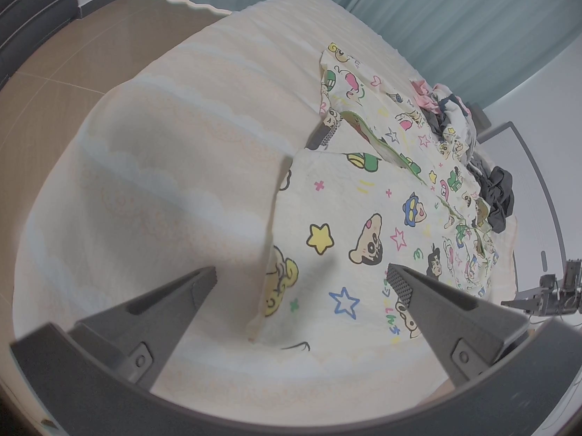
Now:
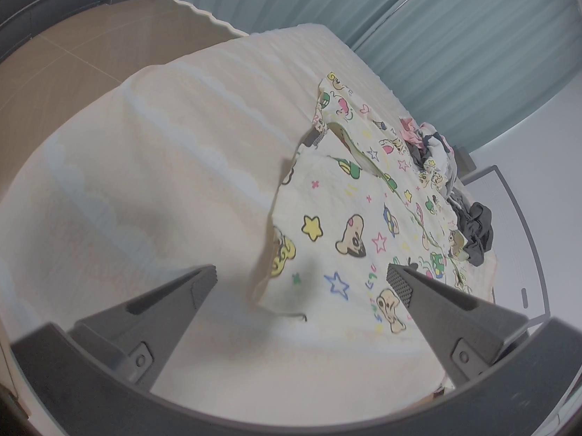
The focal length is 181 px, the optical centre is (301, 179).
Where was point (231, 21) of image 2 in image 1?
[212, 2]
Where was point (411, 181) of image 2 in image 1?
[434, 158]
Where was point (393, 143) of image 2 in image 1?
[410, 116]
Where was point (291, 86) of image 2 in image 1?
[287, 71]
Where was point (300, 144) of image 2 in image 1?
[306, 147]
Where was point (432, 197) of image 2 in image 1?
[454, 170]
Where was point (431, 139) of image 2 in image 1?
[447, 103]
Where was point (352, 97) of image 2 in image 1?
[359, 69]
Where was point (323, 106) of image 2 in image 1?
[329, 88]
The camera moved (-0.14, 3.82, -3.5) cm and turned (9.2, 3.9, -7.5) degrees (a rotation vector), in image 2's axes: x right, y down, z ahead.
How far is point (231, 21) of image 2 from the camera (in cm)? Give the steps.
Match in image 1: (212, 2)
Lens distortion: too large to triangulate
Depth ≈ 108.0 cm
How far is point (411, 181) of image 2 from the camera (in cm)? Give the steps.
Match in image 1: (434, 158)
Lens distortion: too large to triangulate
Depth ≈ 36.7 cm
